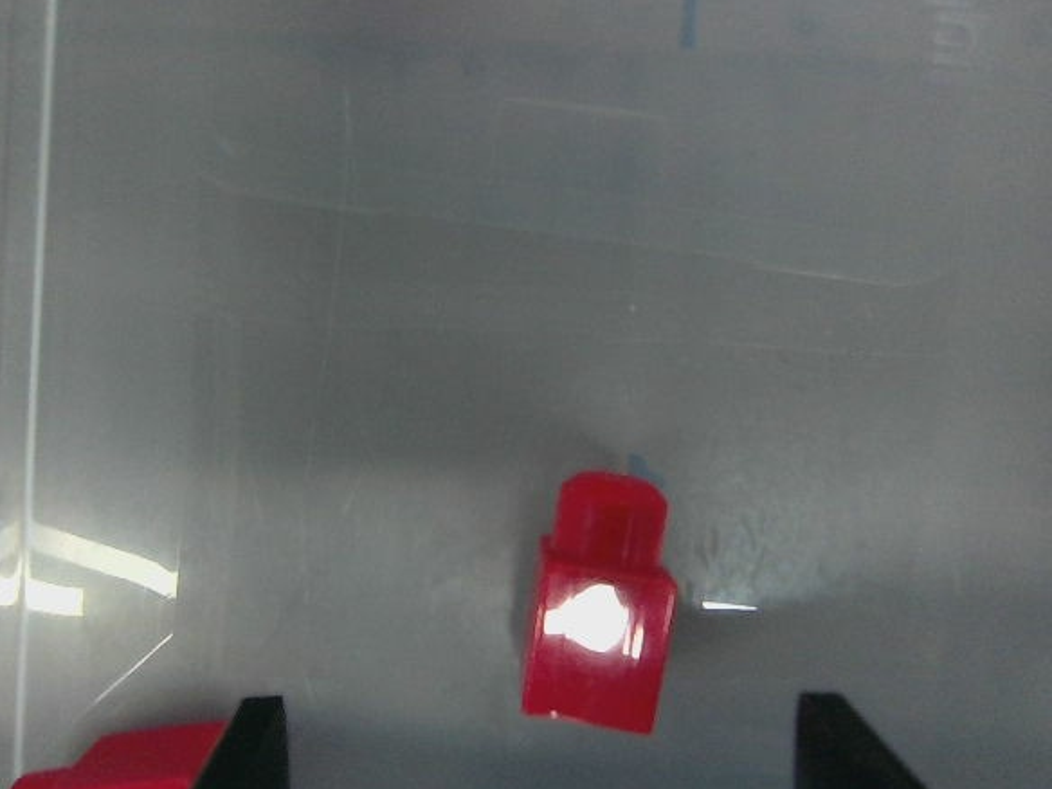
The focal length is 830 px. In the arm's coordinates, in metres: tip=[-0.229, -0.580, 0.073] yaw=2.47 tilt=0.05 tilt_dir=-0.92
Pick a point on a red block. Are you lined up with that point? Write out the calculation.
Red block: pixel (606, 593)
Where the gripper would land: (540, 637)
Error right in the picture ≈ 0.015 m
Error up in the picture ≈ 0.010 m
Picture right, in the arm's axes = (cos(yaw), sin(yaw)) = (cos(2.47), sin(2.47)) = (-0.783, 0.622)
Picture up, in the arm's axes = (-sin(yaw), cos(yaw)) = (-0.622, -0.783)
Move = error right * picture right + error up * picture up = 0.015 * (-0.783, 0.622) + 0.010 * (-0.622, -0.783) = (-0.018, 0.001) m
Goal = tip + move = (-0.229, -0.580) + (-0.018, 0.001) = (-0.247, -0.579) m
Distance to move = sqrt((-0.018)^2 + 0.001^2) = 0.018 m
Lined up (within 0.02 m)? 0.018 < 0.02, so yes
